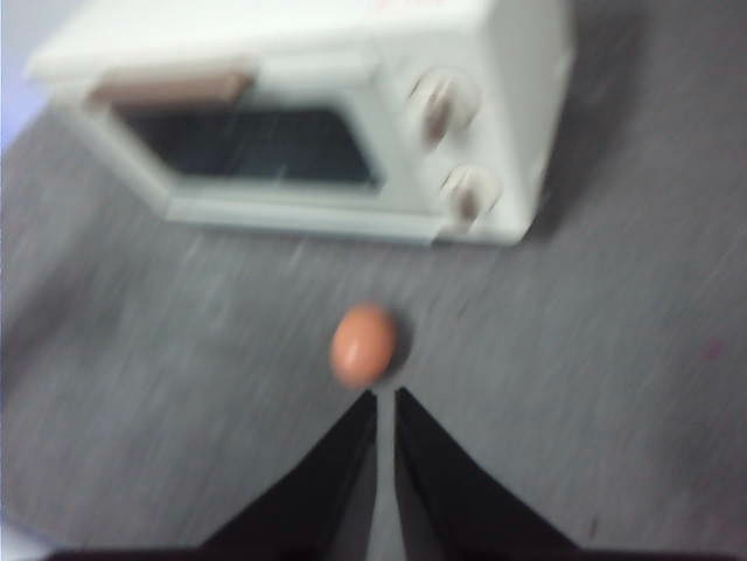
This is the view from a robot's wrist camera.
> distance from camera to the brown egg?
0.364 m.
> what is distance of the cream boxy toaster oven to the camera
0.331 m.
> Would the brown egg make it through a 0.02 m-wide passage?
Nope.
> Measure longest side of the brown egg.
0.062 m.
